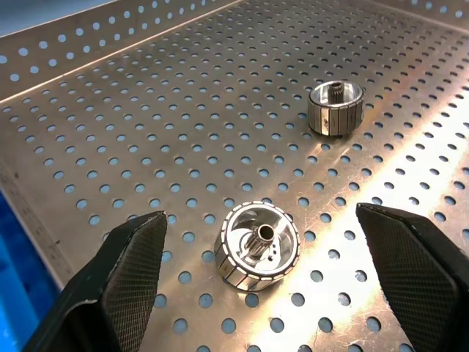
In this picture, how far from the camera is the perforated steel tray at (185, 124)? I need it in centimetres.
20.9 cm
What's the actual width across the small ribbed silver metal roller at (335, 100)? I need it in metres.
0.035 m
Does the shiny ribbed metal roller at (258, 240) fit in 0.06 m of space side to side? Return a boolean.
True
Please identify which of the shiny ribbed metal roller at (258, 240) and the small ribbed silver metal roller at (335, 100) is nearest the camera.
The shiny ribbed metal roller
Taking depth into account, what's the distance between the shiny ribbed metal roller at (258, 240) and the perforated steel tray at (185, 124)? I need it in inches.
4.6 in
